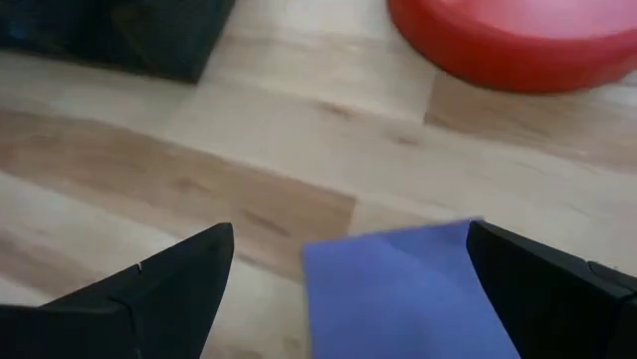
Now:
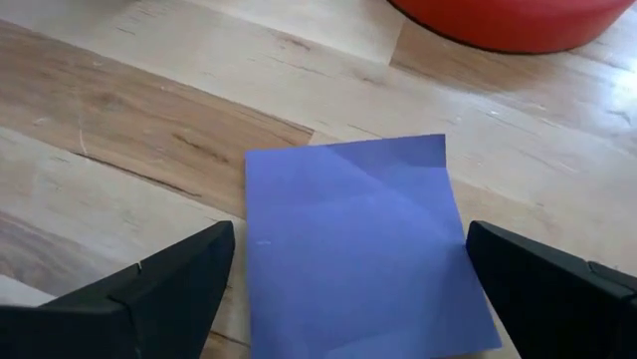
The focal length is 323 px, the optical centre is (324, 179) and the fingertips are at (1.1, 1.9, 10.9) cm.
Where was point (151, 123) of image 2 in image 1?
[222, 202]
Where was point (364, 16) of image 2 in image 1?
[397, 72]
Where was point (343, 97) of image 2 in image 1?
[383, 162]
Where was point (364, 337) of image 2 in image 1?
out of view
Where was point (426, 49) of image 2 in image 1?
[459, 100]
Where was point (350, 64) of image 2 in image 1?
[387, 126]
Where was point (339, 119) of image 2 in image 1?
[381, 184]
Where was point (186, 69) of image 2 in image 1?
[245, 149]
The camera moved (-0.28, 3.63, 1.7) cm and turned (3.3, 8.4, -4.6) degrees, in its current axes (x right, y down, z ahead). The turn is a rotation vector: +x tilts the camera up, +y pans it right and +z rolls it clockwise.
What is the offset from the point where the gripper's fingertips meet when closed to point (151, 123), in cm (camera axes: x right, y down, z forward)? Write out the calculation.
Same point in image 1: (222, 202)
Lens distortion: small
Without the rotation = (222, 202) rotated by (-3.3, -8.4, 4.6) degrees = (164, 212)
Shift in y = 212 - 123 = 89 px
Pixels from centre = 212 - 179 = 33 px
Depth = (focal length * move down - pixels from centre * move ahead) / shift = (323 * 3.63 - 33 * 1.7) / 89 = (1172.49 - 56.1) / 89 = 1116.39 / 89 = 12.5 cm
Right of the camera = (x - centre x) * depth / focal length = (151 - 324) * 12.5 / 323 = -6.7 cm
Down from the camera = (y - centre y) * depth / focal length = (123 - 179) * 12.5 / 323 = -2.2 cm
Offset = (right, down, depth) - fingertips = (-6.7, -2.2, 12.5) - (1.1, 1.9, 10.9) = (-7.8, -4.1, 1.6) cm
Between the fingers? no
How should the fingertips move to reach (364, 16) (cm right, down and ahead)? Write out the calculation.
Same point in image 1: (397, 72)
Lens distortion: small
Without the rotation = (397, 72) rotated by (-3.3, -8.4, 4.6) degrees = (355, 99)
Shift in y = 99 - 16 = 83 px
Pixels from centre = 99 - 179 = -80 px
Depth = (focal length * move down - pixels from centre * move ahead) / shift = (323 * 3.63 - (-80) * 1.7) / 83 = (1172.49 - (-136)) / 83 = 1308.49 / 83 = 15.8 cm
Right of the camera = (x - centre x) * depth / focal length = (364 - 324) * 15.8 / 323 = 2.0 cm
Down from the camera = (y - centre y) * depth / focal length = (16 - 179) * 15.8 / 323 = -8.0 cm
Offset = (right, down, depth) - fingertips = (2.0, -8.0, 15.8) - (1.1, 1.9, 10.9) = (0.9, -9.9, 4.9) cm
Between the fingers? no
